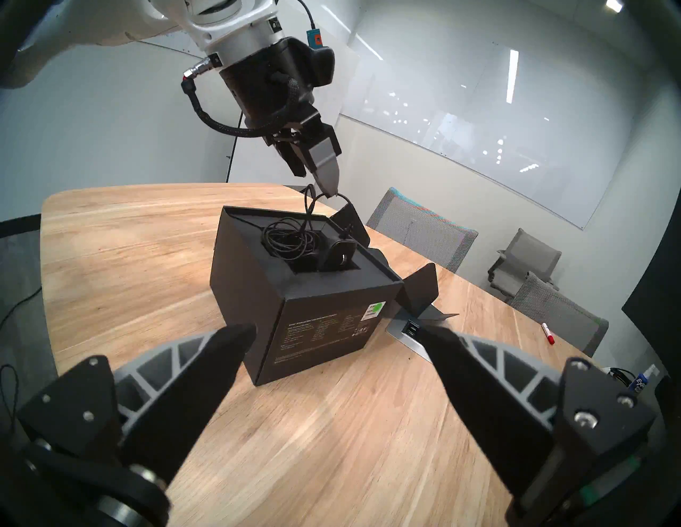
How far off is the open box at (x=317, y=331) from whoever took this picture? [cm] about 35 cm
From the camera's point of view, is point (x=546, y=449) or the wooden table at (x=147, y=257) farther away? the wooden table at (x=147, y=257)
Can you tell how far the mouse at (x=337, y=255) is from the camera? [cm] about 37 cm
